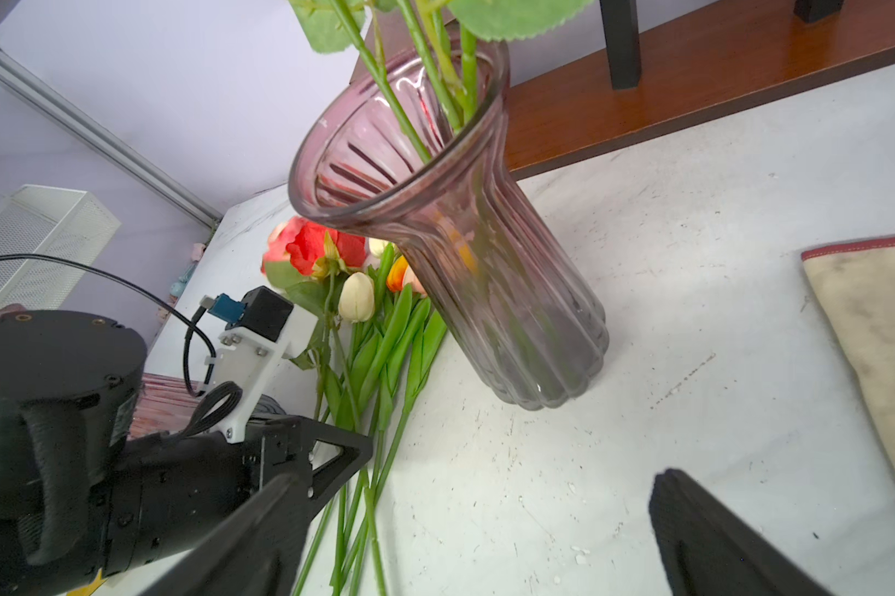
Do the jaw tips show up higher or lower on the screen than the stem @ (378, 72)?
Lower.
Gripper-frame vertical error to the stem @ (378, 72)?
9.3 cm up.
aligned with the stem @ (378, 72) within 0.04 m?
No.
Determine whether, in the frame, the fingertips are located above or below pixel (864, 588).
Above.
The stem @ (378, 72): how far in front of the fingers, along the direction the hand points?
Approx. 12.2 cm.
